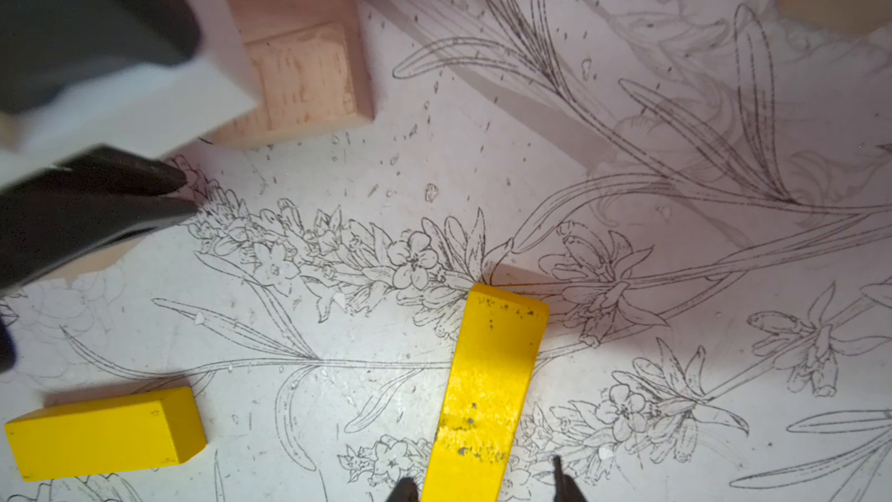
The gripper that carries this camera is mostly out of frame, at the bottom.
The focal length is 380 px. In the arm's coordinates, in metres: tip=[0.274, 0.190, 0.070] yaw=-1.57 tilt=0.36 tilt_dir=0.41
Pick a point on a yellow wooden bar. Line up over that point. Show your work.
Yellow wooden bar: at (486, 397)
Going straight down, the gripper lands at: (506, 409)
Offset right in the image: about -0.008 m
Offset up in the image: about 0.004 m
Image right, in the arm's axes = (cos(yaw), sin(yaw)) = (cos(-1.57), sin(-1.57)) = (0.001, -1.000)
Image up, in the arm's axes = (-sin(yaw), cos(yaw)) = (1.000, 0.001)
Move = offset right * image right + offset up * image up = -0.008 * (0.001, -1.000) + 0.004 * (1.000, 0.001) = (0.004, 0.008) m
Target = tip + move = (0.274, 0.190) + (0.004, 0.008) = (0.278, 0.198) m
Distance to move = sqrt(0.004^2 + 0.008^2) = 0.009 m
Lined up before the move (within 0.02 m)? 0.009 < 0.02, so yes
